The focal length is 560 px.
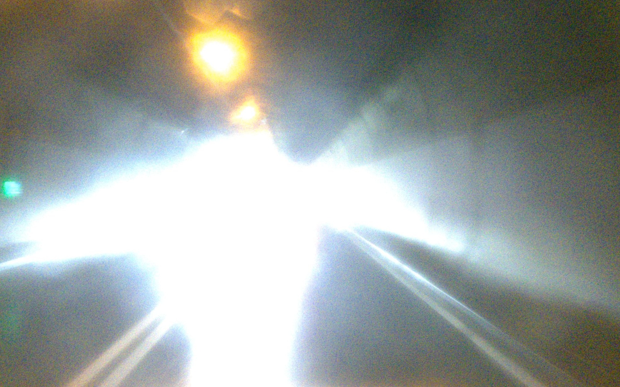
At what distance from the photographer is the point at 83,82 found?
1611 cm

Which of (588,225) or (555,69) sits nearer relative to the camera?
(588,225)

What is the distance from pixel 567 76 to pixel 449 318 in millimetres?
3351

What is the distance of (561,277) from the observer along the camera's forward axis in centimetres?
728

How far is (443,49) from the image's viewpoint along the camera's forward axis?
12066 millimetres

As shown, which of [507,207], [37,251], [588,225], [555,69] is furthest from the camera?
[37,251]

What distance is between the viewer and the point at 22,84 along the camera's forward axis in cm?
1342

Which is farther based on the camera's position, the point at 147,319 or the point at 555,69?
the point at 555,69

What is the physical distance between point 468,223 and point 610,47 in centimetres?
554

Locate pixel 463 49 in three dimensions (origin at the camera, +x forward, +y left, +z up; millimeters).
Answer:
(10796, -2964, 2638)

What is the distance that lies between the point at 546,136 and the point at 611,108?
6.12ft

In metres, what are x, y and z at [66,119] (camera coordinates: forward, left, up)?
(16.39, 7.14, 2.07)

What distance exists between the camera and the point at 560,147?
25.0 feet

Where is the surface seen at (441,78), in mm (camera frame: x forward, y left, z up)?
(12934, -3026, 2527)

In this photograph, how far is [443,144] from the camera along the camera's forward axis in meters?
13.7

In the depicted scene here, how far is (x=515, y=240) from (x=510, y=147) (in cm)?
150

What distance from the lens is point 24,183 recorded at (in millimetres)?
14365

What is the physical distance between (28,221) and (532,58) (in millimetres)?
12387

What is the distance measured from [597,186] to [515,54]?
2781 mm

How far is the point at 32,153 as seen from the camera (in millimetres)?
14212

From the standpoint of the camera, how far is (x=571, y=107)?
24.1ft

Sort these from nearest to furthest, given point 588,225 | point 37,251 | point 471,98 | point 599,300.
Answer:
point 599,300 → point 588,225 → point 471,98 → point 37,251

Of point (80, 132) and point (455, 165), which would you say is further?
point (80, 132)
